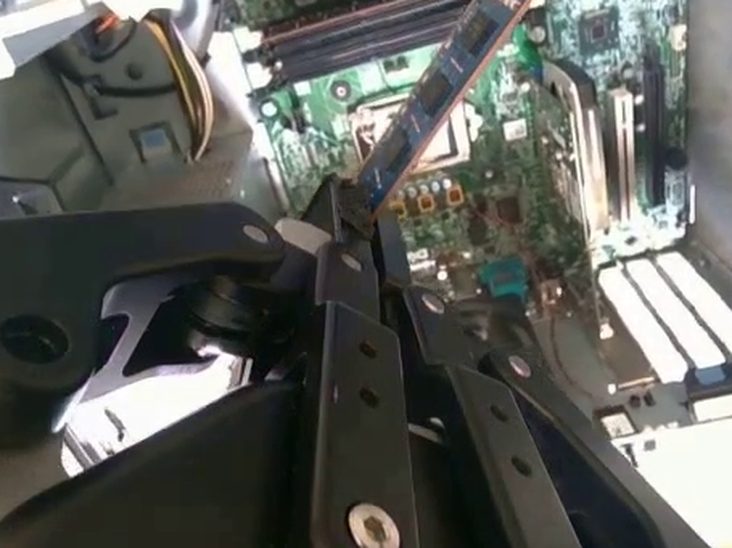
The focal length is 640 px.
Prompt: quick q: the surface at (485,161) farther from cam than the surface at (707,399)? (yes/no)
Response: yes

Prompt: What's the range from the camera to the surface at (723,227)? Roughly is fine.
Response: Maybe 39 cm.

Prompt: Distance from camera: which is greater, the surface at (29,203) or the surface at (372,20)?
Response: I think the surface at (372,20).

